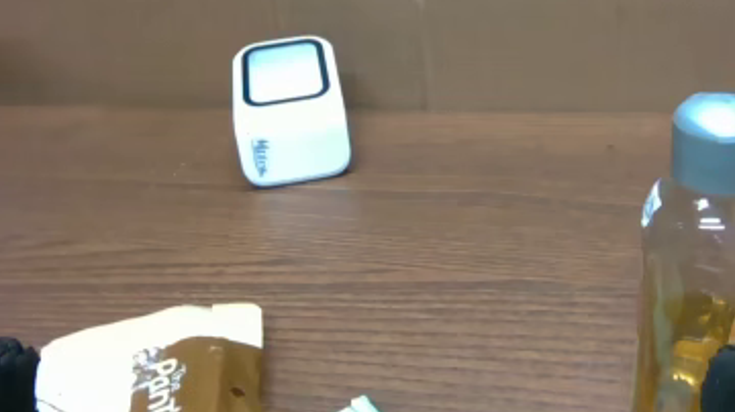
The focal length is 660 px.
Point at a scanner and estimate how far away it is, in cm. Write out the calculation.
Position in the image: (292, 109)
Edge pixels: (233, 120), (344, 102)
Size in the image = sqrt((344 - 233)^2 + (120 - 102)^2) = 112 px
True size: about 9.0 cm
Distance = focal length * true size / size in the image = 660 * 9.0 / 112 = 53.0 cm
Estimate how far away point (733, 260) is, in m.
0.22
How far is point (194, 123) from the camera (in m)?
0.69
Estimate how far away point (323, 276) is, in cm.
42.9
